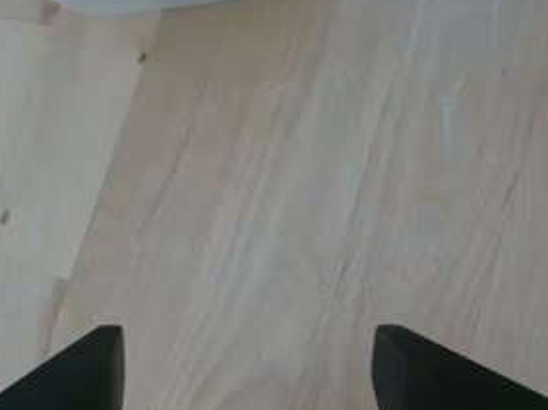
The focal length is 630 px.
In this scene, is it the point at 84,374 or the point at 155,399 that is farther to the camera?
the point at 155,399

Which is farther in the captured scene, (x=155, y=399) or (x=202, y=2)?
(x=202, y=2)

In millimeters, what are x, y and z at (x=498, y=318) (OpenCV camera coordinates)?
(69, 35, 201)

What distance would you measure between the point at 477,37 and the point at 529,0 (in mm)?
20

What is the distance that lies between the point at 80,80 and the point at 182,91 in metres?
0.04

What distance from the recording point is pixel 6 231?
0.785ft

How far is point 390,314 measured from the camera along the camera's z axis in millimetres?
207

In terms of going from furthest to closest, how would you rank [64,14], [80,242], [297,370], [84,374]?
[64,14]
[80,242]
[297,370]
[84,374]

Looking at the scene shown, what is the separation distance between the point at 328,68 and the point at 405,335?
0.15m

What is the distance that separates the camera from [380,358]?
106mm

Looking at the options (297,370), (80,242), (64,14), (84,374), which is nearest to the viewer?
(84,374)

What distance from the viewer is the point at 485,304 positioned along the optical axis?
20.3 centimetres

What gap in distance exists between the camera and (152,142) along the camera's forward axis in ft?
0.78

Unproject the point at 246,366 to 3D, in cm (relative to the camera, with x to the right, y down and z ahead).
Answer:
(-1.0, 5.5, 21.0)

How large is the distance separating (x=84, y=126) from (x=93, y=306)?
2.83 inches

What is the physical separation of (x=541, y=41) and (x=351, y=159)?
7.1 cm

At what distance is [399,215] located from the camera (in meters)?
0.21

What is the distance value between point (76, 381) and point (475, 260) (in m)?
0.16

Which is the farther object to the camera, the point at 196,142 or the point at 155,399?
the point at 196,142

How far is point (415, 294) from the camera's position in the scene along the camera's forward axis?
0.679 ft

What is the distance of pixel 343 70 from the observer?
230 mm

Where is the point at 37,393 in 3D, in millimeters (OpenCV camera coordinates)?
(-29, 23, 73)

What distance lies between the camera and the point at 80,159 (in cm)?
24.1
